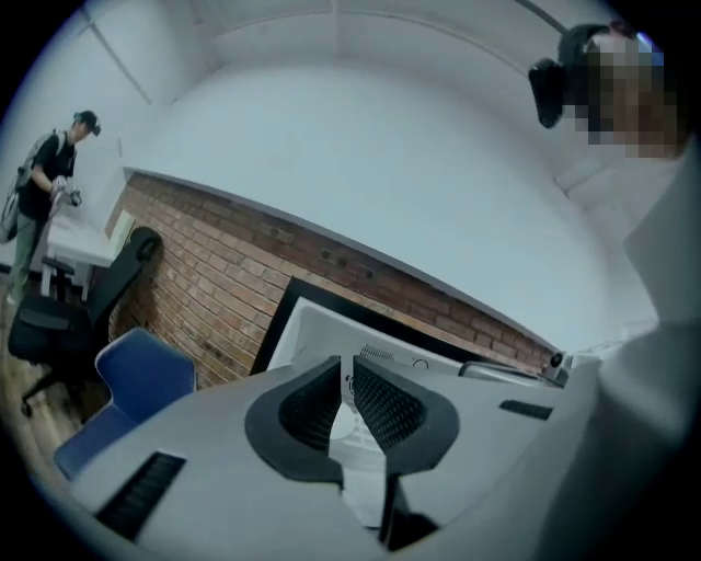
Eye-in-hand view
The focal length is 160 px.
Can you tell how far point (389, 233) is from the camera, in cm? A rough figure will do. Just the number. 53
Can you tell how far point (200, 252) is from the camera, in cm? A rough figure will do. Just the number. 63
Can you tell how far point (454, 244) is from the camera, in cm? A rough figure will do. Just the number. 54
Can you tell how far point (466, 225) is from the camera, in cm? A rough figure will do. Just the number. 56
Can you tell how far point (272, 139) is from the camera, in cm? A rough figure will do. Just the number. 58
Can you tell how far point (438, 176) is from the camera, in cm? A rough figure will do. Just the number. 59
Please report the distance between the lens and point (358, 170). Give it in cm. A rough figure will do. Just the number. 57
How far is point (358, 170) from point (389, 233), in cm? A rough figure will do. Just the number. 28
